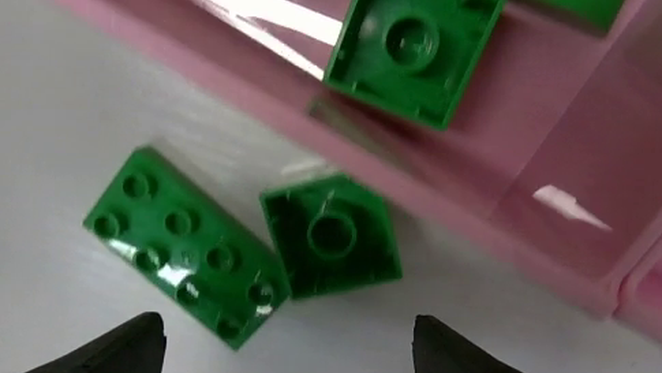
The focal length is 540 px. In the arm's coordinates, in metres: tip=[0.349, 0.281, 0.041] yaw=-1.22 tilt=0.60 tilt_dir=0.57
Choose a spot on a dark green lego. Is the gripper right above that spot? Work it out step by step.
Dark green lego: pixel (332, 234)
Spot straight below the gripper: (300, 296)
Error right in the picture: about 0.012 m
Error up in the picture: about 0.025 m
Picture right, in the arm's axes = (cos(yaw), sin(yaw)) = (cos(-1.22), sin(-1.22)) = (0.344, -0.939)
Picture up, in the arm's axes = (-sin(yaw), cos(yaw)) = (0.939, 0.344)
Move = error right * picture right + error up * picture up = 0.012 * (0.344, -0.939) + 0.025 * (0.939, 0.344) = (0.028, -0.003) m
Target = tip + move = (0.349, 0.281) + (0.028, -0.003) = (0.377, 0.278) m
Distance to move = sqrt(0.028^2 + (-0.003)^2) = 0.028 m
Lined up (within 0.02 m)? 0.028 >= 0.02, so no
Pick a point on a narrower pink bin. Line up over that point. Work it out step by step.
Narrower pink bin: pixel (582, 166)
Spot straight below the gripper: (300, 296)
Error right in the picture: about 0.078 m
Error up in the picture: about 0.043 m
Picture right, in the arm's axes = (cos(yaw), sin(yaw)) = (cos(-1.22), sin(-1.22)) = (0.344, -0.939)
Picture up, in the arm's axes = (-sin(yaw), cos(yaw)) = (0.939, 0.344)
Move = error right * picture right + error up * picture up = 0.078 * (0.344, -0.939) + 0.043 * (0.939, 0.344) = (0.067, -0.058) m
Target = tip + move = (0.349, 0.281) + (0.067, -0.058) = (0.416, 0.223) m
Distance to move = sqrt(0.067^2 + (-0.058)^2) = 0.089 m
Already lined up (within 0.02 m)? 0.089 >= 0.02, so no
